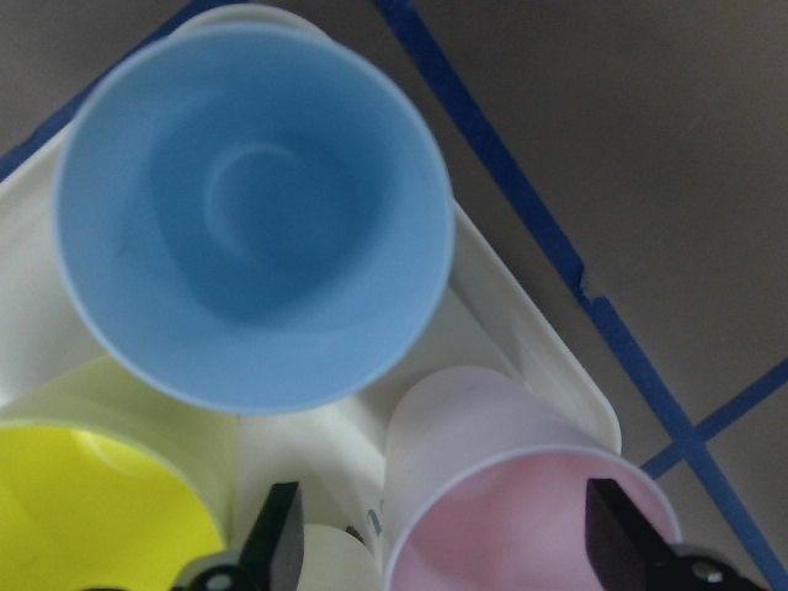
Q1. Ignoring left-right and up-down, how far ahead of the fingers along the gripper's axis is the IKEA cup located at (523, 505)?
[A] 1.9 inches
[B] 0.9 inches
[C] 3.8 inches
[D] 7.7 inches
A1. A

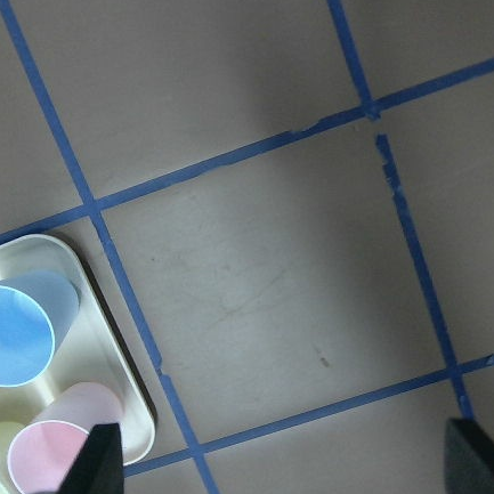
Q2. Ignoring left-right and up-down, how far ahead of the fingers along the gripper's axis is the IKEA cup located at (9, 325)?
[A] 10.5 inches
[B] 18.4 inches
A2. A

